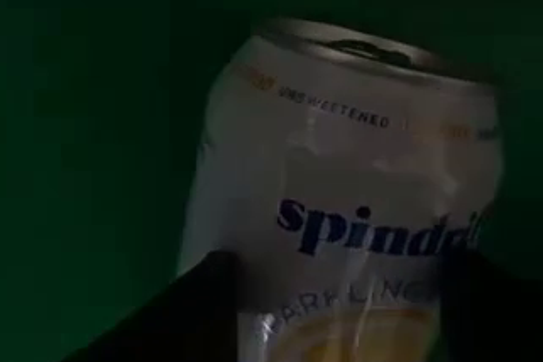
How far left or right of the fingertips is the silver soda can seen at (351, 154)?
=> 0.2 cm right
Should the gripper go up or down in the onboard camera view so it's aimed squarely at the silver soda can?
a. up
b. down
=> a.
